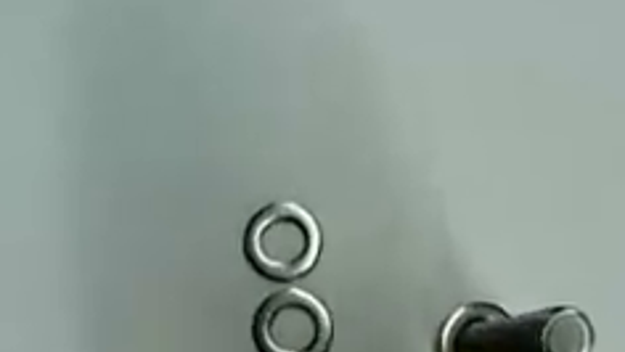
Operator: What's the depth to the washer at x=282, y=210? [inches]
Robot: Around 5.4 in.
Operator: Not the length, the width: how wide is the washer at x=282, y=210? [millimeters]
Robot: 19 mm, roughly.
